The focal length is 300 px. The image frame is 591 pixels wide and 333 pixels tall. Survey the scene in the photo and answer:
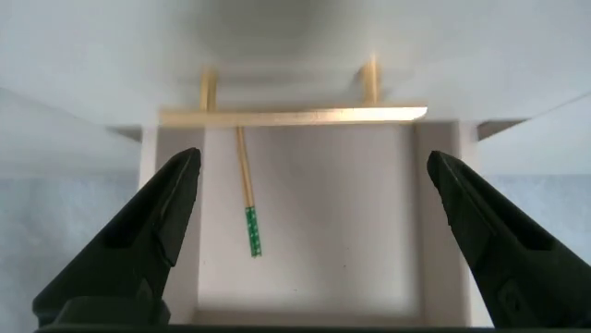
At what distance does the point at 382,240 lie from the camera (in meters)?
0.418

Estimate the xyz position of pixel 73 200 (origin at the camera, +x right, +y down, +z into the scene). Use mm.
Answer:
(-609, 95, 833)

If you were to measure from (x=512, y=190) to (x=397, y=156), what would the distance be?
1.657 feet

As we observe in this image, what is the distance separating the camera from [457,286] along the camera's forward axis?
11.68 inches

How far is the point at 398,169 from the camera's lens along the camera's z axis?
428 millimetres

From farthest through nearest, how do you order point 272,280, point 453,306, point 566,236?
point 566,236, point 272,280, point 453,306

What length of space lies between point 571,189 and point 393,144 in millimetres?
608

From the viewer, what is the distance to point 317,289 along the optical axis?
42.0cm

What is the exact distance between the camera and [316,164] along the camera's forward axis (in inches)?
17.33

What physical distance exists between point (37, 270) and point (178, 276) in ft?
2.402

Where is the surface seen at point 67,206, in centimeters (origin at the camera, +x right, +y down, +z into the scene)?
(-62.4, 11.3, 83.3)

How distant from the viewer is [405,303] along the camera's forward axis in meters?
0.403

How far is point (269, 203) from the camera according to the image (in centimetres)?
44.1

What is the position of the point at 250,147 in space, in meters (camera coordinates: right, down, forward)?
(-0.064, -0.027, 0.453)

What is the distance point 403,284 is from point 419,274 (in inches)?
1.02

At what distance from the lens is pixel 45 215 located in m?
0.839

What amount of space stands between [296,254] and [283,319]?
89 mm

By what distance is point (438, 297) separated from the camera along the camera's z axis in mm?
346

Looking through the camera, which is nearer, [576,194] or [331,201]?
[331,201]

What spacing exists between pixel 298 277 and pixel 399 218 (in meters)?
0.163

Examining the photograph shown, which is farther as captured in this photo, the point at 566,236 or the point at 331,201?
the point at 566,236

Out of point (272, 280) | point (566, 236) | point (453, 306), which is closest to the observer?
point (453, 306)

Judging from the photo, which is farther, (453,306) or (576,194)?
(576,194)
